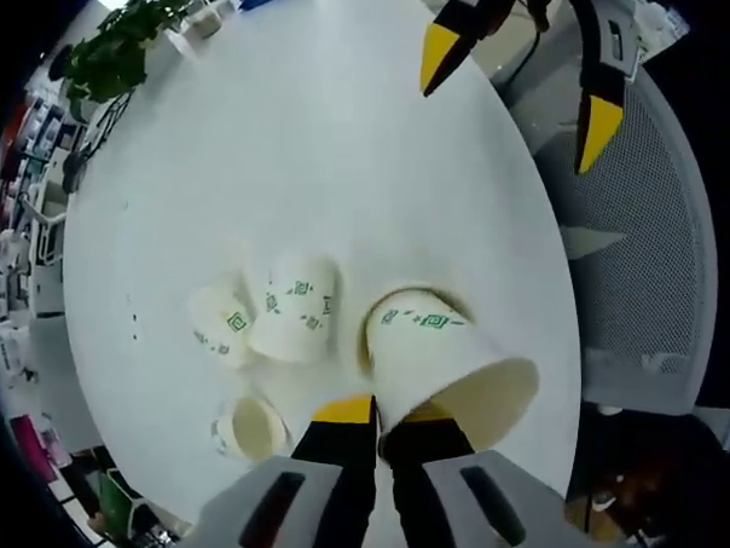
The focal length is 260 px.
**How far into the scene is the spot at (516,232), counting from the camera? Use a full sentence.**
Looking through the camera, the spot at (516,232) is about 0.223 m away.

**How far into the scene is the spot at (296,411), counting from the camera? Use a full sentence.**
Looking through the camera, the spot at (296,411) is about 0.244 m away.

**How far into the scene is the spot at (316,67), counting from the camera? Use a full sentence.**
Looking through the camera, the spot at (316,67) is about 0.257 m away.

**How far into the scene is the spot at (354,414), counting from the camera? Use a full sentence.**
Looking through the camera, the spot at (354,414) is about 0.087 m away.

